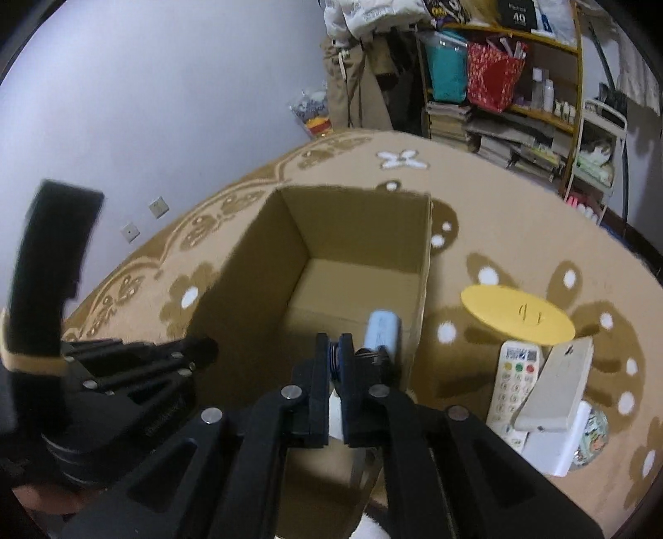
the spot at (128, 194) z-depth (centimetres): 92.0
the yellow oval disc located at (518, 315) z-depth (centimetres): 20.4
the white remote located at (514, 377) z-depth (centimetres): 16.6
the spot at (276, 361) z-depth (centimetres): 24.3
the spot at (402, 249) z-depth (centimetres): 24.3
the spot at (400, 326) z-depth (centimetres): 21.5
